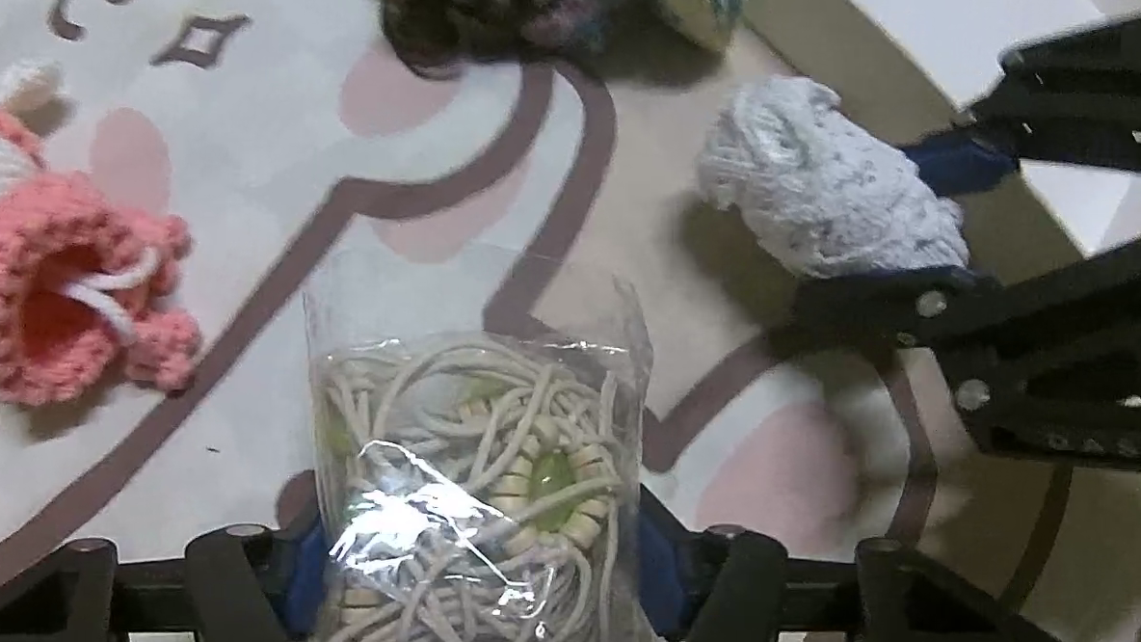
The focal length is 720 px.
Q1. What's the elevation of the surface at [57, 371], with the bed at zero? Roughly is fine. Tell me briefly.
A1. It's 2 centimetres up.

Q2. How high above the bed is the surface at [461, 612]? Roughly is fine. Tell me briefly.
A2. Its height is 6 centimetres.

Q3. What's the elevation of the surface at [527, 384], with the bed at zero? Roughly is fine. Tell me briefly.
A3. Its height is 6 centimetres.

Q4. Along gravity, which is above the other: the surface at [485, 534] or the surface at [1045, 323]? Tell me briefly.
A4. It's the surface at [1045, 323].

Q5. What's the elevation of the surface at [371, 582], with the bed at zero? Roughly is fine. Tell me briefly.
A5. Its height is 6 centimetres.

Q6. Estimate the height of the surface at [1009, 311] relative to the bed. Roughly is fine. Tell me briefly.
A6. It's 8 centimetres up.

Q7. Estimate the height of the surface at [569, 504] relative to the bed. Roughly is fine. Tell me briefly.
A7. Its height is 6 centimetres.

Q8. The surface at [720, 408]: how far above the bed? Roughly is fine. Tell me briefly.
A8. Its height is 0 centimetres.

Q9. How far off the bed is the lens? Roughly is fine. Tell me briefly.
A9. The camera is at 19 centimetres.

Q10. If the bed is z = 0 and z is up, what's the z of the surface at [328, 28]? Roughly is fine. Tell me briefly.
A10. It's 0 centimetres up.

